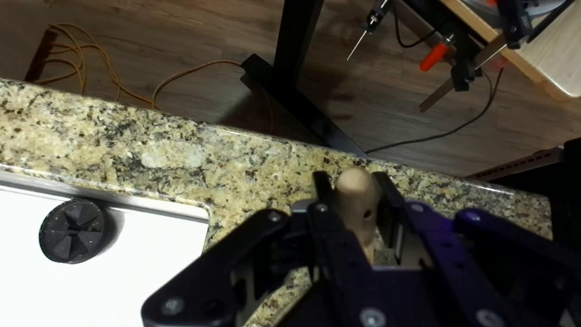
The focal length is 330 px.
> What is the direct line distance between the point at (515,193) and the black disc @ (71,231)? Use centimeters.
56.7 centimeters
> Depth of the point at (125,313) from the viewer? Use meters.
0.450 meters
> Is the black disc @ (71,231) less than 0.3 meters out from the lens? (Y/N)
N
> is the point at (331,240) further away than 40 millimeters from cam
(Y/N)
Y
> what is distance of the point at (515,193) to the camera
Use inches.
15.9 inches
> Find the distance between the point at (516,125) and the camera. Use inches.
57.4 inches
